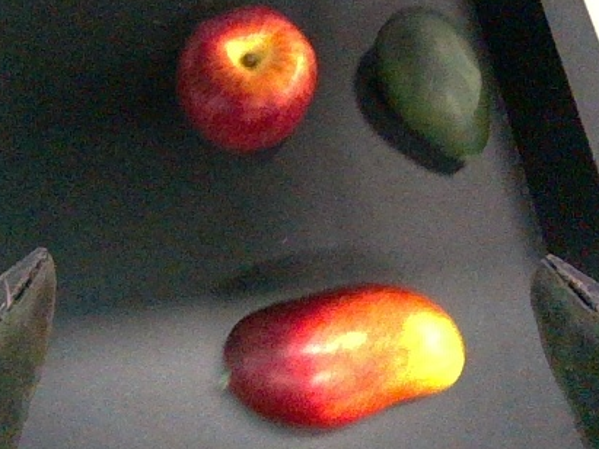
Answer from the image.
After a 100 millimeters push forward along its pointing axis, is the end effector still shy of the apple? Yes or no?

yes

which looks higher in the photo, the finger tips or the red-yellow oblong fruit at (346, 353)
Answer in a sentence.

In the photo, the finger tips appear higher than the red-yellow oblong fruit at (346, 353).

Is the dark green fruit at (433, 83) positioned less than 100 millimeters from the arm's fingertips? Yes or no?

no

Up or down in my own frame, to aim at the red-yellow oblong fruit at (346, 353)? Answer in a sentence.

For pointing at the red-yellow oblong fruit at (346, 353), the required shift in the wrist image is down.

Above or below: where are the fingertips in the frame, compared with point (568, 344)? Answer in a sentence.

The fingertips appear above point (568, 344) in the frame.

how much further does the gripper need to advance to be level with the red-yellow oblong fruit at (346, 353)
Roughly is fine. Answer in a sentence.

Depth-wise, along the approach, the red-yellow oblong fruit at (346, 353) lies in front of the fingers by 113 millimeters.

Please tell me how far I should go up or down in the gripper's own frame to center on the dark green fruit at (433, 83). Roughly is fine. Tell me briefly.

You'd move 68 millimeters down.

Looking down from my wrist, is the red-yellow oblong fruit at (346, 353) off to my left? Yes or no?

no

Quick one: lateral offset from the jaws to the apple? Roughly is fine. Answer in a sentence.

The sideways correction needed to align the end effector with the apple is 8 millimeters left.

